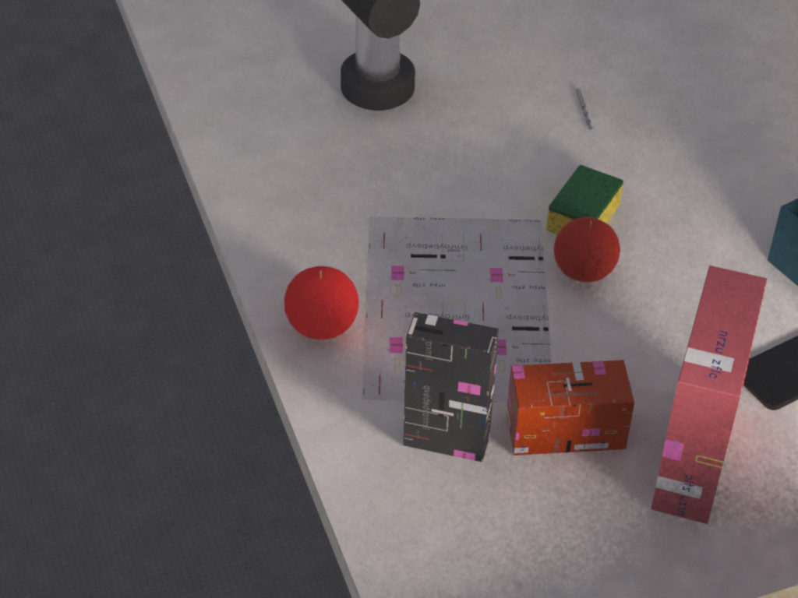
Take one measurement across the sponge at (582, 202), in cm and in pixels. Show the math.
Actual size ≈ 6.8 cm
Edges: (562, 188), (607, 221)
Size in pixels = √((607 − 562)² + (221 − 188)²) = 56 px
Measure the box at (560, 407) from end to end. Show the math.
Actual size ≈ 13.6 cm
Edges: (506, 410), (634, 404)
Size in pixels = √((634 − 506)² + (410 − 404)²) = 128 px
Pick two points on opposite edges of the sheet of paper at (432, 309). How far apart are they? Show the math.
Actual size ≈ 20.9 cm
Edges: (366, 308), (547, 311)
Size in pixels = √((547 − 366)² + (311 − 308)²) = 181 px
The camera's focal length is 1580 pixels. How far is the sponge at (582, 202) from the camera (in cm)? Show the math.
Distance from the camera = focal length × actual size ÷ size in pixels = 1580 × 6.8 ÷ 56 = 191.9 cm
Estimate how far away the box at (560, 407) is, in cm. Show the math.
Distance from the camera = focal length × actual size ÷ size in pixels = 1580 × 13.6 ÷ 128 = 167.9 cm
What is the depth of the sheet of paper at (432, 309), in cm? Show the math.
Distance from the camera = focal length × actual size ÷ size in pixels = 1580 × 20.9 ÷ 181 = 182.4 cm
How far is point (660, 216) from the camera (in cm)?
194.0
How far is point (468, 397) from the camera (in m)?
1.60
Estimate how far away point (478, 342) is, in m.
1.55
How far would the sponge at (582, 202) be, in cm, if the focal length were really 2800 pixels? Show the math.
Distance from the camera = focal length × actual size ÷ size in pixels = 2800 × 6.8 ÷ 56 = 340.0 cm
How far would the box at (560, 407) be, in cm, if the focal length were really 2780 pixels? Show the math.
Distance from the camera = focal length × actual size ÷ size in pixels = 2780 × 13.6 ÷ 128 = 295.4 cm
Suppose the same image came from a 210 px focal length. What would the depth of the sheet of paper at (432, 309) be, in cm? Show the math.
Distance from the camera = focal length × actual size ÷ size in pixels = 210 × 20.9 ÷ 181 = 24.2 cm
